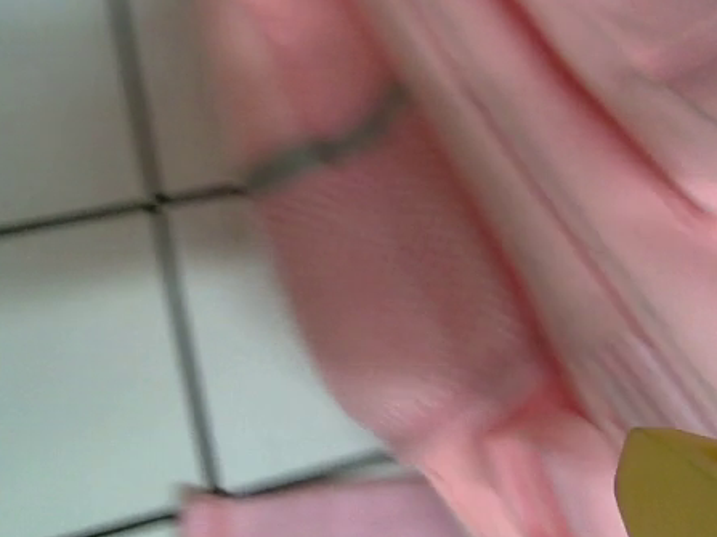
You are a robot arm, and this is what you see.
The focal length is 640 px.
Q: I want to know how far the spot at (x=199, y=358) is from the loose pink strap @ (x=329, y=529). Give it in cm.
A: roughly 6.8 cm
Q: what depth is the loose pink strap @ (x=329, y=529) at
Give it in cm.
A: I'd estimate 20.4 cm.
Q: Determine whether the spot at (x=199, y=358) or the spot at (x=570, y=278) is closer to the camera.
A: That would be the spot at (x=570, y=278).
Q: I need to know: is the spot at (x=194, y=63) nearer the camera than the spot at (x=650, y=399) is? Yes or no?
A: no
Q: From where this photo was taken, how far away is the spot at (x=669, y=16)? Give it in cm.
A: 14.5 cm from the camera.
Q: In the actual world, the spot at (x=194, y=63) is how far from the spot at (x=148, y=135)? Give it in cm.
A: roughly 3.3 cm
